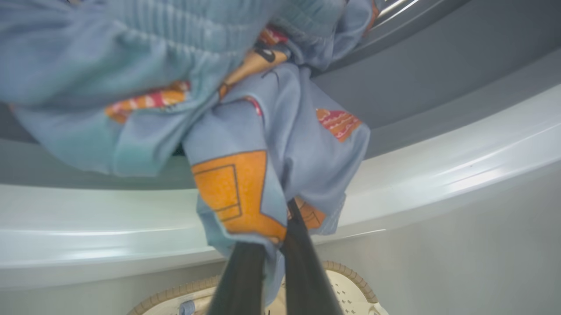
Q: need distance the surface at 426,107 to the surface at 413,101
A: 0.3 inches
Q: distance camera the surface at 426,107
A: 3.7 inches
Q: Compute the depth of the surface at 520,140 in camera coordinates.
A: 4.8 inches
